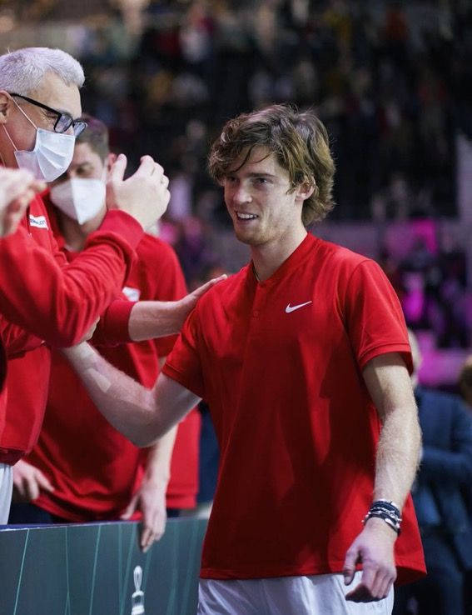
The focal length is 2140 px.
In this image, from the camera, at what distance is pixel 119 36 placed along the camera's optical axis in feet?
112

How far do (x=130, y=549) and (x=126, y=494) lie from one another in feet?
3.78

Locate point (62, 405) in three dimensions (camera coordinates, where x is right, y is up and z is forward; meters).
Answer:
(-0.64, -0.36, 7.91)

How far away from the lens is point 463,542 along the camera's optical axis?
1125cm

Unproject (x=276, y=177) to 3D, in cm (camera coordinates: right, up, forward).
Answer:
(11, 36, 600)

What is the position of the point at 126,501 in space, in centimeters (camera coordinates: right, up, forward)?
(-42, -75, 827)

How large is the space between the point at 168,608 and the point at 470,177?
1781cm

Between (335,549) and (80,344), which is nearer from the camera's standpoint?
(335,549)

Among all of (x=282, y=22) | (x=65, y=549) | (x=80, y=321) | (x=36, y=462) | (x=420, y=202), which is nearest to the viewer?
(x=80, y=321)

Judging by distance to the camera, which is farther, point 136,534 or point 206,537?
point 136,534

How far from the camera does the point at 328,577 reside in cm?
537

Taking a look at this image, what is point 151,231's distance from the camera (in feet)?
29.4

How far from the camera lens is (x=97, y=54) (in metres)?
34.5

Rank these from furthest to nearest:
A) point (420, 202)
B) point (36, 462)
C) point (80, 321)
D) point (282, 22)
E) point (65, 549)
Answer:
point (282, 22)
point (420, 202)
point (36, 462)
point (65, 549)
point (80, 321)

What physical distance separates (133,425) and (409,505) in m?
1.13

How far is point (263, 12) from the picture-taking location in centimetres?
3147

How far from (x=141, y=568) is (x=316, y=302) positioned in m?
1.94

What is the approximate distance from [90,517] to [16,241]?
339 centimetres

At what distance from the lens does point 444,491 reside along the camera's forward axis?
440 inches

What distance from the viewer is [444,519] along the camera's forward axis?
1119cm

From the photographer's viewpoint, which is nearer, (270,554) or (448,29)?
(270,554)

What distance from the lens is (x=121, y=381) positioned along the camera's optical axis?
21.5 feet

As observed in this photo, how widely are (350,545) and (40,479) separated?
254 centimetres
